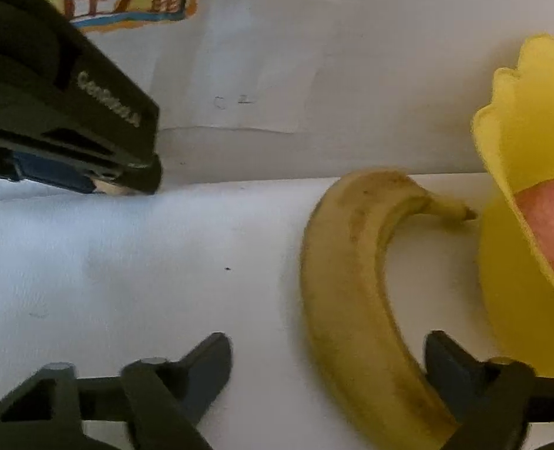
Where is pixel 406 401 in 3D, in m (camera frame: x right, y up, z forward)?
(0.042, -0.059, 0.134)

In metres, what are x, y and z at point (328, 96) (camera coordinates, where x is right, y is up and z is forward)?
(0.024, 0.063, 0.206)

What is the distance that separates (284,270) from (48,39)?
5.54 inches

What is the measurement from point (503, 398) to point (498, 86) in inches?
5.25

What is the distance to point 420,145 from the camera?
24.4cm

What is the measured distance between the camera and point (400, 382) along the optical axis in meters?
0.14

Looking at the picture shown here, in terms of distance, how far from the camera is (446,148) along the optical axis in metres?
0.25

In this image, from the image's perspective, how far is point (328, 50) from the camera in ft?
0.61

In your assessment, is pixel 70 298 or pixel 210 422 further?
pixel 70 298

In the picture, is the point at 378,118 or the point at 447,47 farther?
the point at 378,118

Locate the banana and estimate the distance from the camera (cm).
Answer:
[352,296], 15.6 cm

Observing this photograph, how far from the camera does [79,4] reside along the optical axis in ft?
0.46

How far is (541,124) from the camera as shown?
0.634ft

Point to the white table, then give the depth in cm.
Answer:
[88,279], 17.5 cm

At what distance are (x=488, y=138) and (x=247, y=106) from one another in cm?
11.2

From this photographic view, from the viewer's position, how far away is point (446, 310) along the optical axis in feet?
0.63

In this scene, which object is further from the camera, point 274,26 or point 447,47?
point 447,47

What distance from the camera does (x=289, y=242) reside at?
0.667ft

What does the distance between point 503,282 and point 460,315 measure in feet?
0.15
